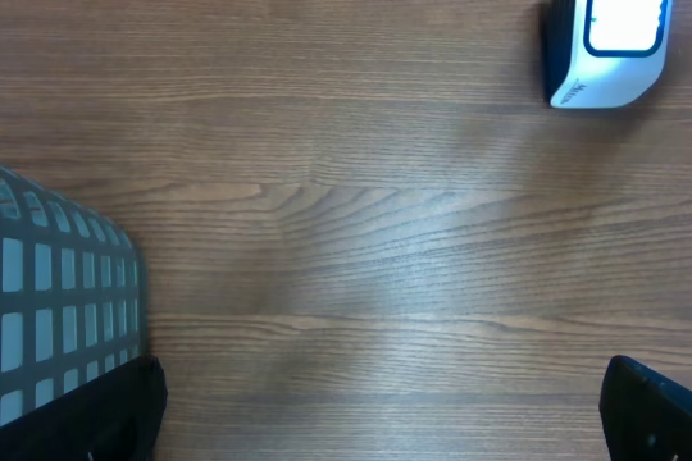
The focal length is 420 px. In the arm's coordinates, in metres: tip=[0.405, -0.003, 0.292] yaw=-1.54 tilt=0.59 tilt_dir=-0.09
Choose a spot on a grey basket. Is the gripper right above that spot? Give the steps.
Grey basket: pixel (54, 263)
Spot straight below the gripper: (349, 310)
Gap right in the picture ≈ -0.168 m
Gap up in the picture ≈ 0.033 m
Picture right, in the arm's axes = (cos(yaw), sin(yaw)) = (cos(-1.54), sin(-1.54)) = (0.031, -1.000)
Picture up, in the arm's axes = (-sin(yaw), cos(yaw)) = (1.000, 0.031)
Move = gap right * picture right + gap up * picture up = -0.168 * (0.031, -1.000) + 0.033 * (1.000, 0.031) = (0.028, 0.169) m
Target = tip + move = (0.405, -0.003) + (0.028, 0.169) = (0.433, 0.166) m
Distance to move = sqrt(0.028^2 + 0.169^2) = 0.171 m
Lined up (within 0.02 m)? 0.171 >= 0.02, so no
